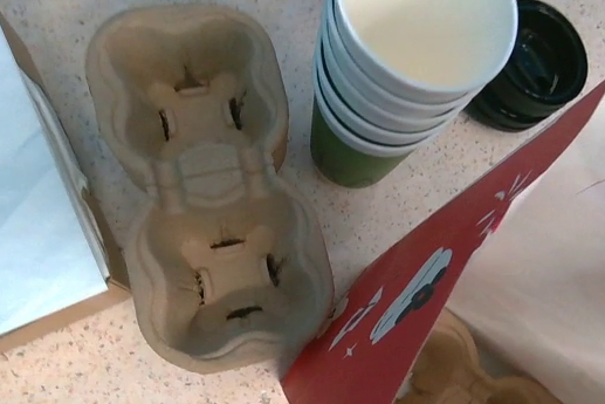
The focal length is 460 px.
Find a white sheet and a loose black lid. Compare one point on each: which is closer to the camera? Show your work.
White sheet: pixel (23, 223), depth ≈ 25.1 cm
Loose black lid: pixel (533, 64), depth ≈ 36.6 cm
Comparison: 25.1 < 36.6
Answer: white sheet
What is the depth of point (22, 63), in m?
0.28
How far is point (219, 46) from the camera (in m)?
0.28
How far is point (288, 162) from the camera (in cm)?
35.5
